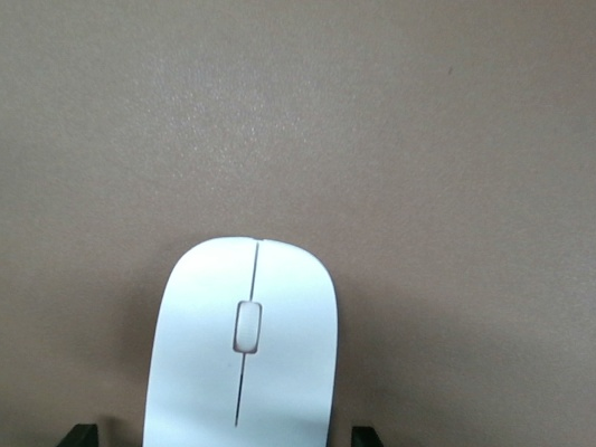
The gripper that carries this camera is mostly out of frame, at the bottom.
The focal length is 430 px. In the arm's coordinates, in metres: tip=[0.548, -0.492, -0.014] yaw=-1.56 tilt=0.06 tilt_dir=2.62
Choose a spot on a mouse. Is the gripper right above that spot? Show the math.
Mouse: pixel (240, 396)
Spot straight below the gripper: (225, 436)
Offset right in the picture ≈ 0.008 m
Offset up in the picture ≈ 0.027 m
Picture right, in the arm's axes = (cos(yaw), sin(yaw)) = (cos(-1.56), sin(-1.56)) = (0.011, -1.000)
Picture up, in the arm's axes = (-sin(yaw), cos(yaw)) = (1.000, 0.011)
Move = offset right × picture right + offset up × picture up = 0.008 × (0.011, -1.000) + 0.027 × (1.000, 0.011) = (0.027, -0.008) m
Target = tip + move = (0.548, -0.492) + (0.027, -0.008) = (0.575, -0.500) m
Distance to move = √(0.027² + (-0.008)²) = 0.028 m
Lined up (within 0.02 m)? 0.028 ≥ 0.02, so no
